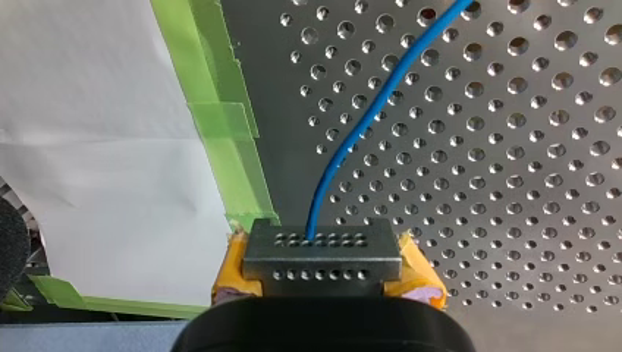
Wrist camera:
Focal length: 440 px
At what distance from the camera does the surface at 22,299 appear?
53.9 cm
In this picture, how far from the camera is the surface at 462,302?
34.5 cm
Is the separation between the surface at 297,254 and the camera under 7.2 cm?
Nope
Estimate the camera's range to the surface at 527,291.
31.8 cm
